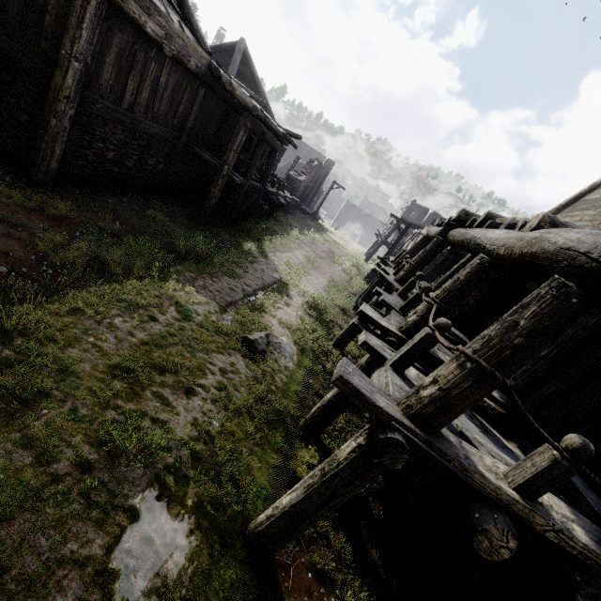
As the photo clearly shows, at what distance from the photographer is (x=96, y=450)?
356 centimetres

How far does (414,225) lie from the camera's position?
2781 centimetres

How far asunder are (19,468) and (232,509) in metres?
2.37

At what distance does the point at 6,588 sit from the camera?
2.39 m

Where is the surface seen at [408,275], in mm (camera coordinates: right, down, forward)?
(3189, -732, 8836)

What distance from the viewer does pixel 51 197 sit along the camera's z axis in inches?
301

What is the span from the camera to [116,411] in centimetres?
409

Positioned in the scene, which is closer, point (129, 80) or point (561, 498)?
point (561, 498)

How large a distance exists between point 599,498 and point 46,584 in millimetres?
6315

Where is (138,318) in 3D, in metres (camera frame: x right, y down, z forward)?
(-3.11, 0.35, 5.78)

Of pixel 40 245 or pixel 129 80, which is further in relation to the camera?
pixel 129 80

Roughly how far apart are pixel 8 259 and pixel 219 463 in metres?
5.21

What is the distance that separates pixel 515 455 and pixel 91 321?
6599 millimetres

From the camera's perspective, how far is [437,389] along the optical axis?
108 inches

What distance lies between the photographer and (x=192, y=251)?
9.31 m

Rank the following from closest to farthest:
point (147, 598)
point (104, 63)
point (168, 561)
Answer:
point (147, 598) → point (168, 561) → point (104, 63)

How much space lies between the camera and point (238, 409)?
5.30m

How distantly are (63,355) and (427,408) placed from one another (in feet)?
15.5

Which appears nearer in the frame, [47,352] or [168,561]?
[168,561]

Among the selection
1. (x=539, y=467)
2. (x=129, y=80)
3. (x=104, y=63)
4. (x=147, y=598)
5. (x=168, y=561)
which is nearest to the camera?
(x=539, y=467)

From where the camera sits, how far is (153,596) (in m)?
2.81

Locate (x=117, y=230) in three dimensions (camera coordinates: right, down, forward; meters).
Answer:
(-4.99, -1.91, 8.21)

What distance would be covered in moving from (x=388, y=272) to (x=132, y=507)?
30.1ft
